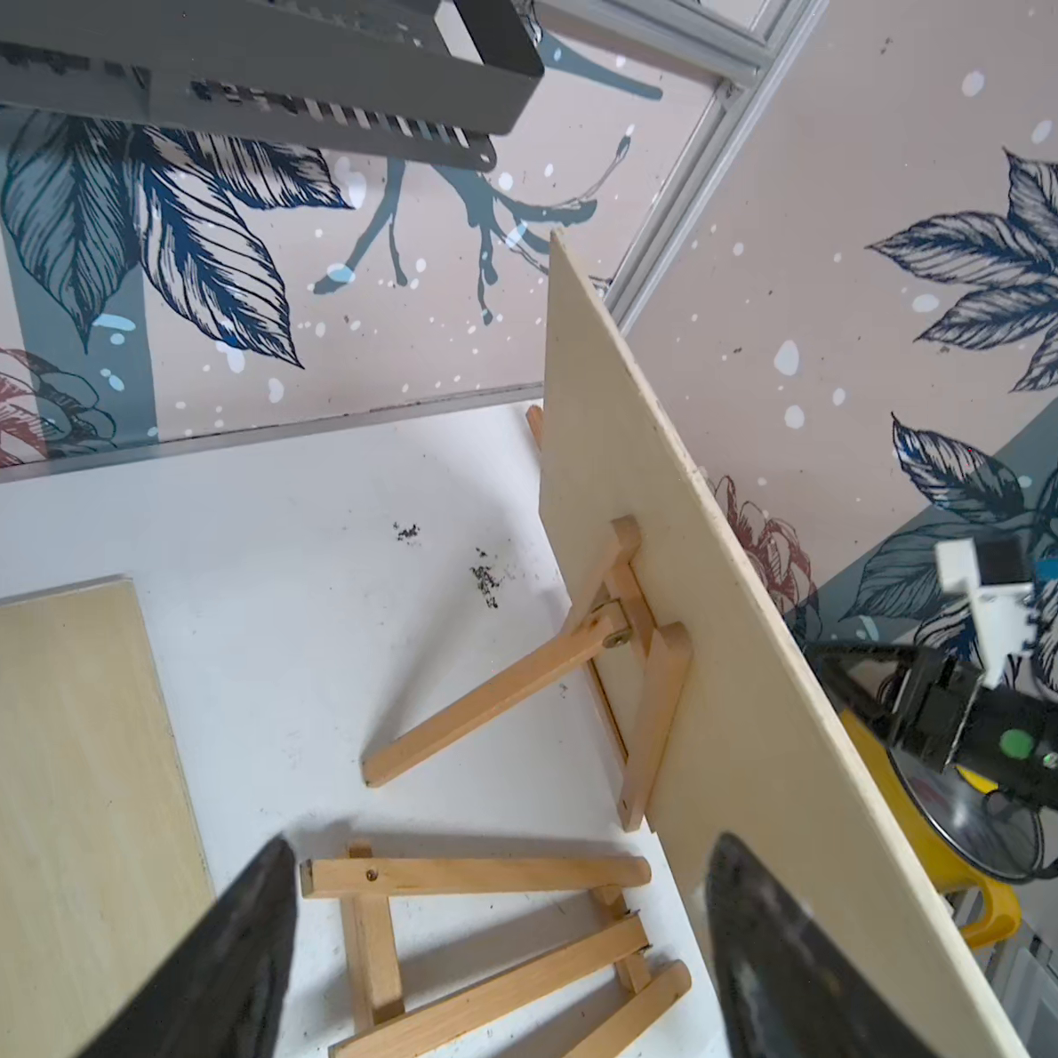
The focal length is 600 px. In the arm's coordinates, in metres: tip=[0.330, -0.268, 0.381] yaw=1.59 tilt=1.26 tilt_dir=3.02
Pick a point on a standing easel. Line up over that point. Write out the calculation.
Standing easel: pixel (629, 637)
Going straight down, the gripper lands at: (249, 1054)
Error right in the image ≈ 0.156 m
Error up in the image ≈ 0.177 m
Image right, in the arm's axes = (cos(yaw), sin(yaw)) = (cos(1.59), sin(1.59)) = (-0.019, 1.000)
Image up, in the arm's axes = (-sin(yaw), cos(yaw)) = (-1.000, -0.019)
Move = error right * image right + error up * image up = 0.156 * (-0.019, 1.000) + 0.177 * (-1.000, -0.019) = (-0.180, 0.153) m
New position = tip + move = (0.330, -0.268) + (-0.180, 0.153) = (0.150, -0.115) m
Distance to move = sqrt((-0.180)^2 + 0.153^2) = 0.236 m
Lined up before moving (within 0.02 m)? 0.236 >= 0.02, so no
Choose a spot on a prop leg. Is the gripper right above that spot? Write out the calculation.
Prop leg: pixel (482, 704)
Going straight down, the gripper lands at: (249, 1054)
Error right in the image ≈ 0.094 m
Error up in the image ≈ 0.166 m
Image right, in the arm's axes = (cos(yaw), sin(yaw)) = (cos(1.59), sin(1.59)) = (-0.019, 1.000)
Image up, in the arm's axes = (-sin(yaw), cos(yaw)) = (-1.000, -0.019)
Move = error right * image right + error up * image up = 0.094 * (-0.019, 1.000) + 0.166 * (-1.000, -0.019) = (-0.168, 0.091) m
New position = tip + move = (0.330, -0.268) + (-0.168, 0.091) = (0.162, -0.177) m
Distance to move = sqrt((-0.168)^2 + 0.091^2) = 0.191 m
Lined up (within 0.02 m)? 0.191 >= 0.02, so no
